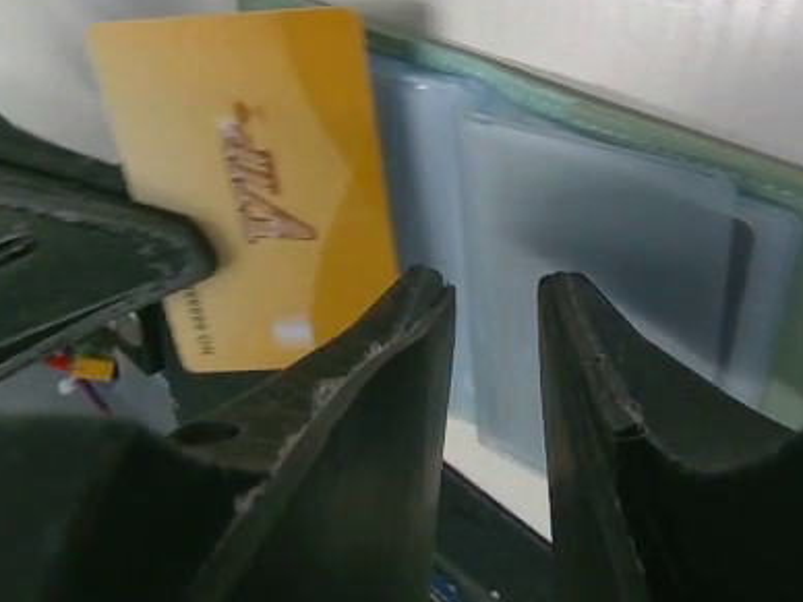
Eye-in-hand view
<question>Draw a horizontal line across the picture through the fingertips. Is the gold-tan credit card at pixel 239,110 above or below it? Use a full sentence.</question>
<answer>The gold-tan credit card at pixel 239,110 appears above the fingertips in the picture.</answer>
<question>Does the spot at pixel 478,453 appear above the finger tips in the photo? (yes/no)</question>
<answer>No.</answer>
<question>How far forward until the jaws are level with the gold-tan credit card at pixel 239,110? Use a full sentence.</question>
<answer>The remaining forward travel before the fingers are even with the gold-tan credit card at pixel 239,110 is 3 centimetres.</answer>
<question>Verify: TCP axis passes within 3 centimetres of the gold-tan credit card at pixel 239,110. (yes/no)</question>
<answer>no</answer>
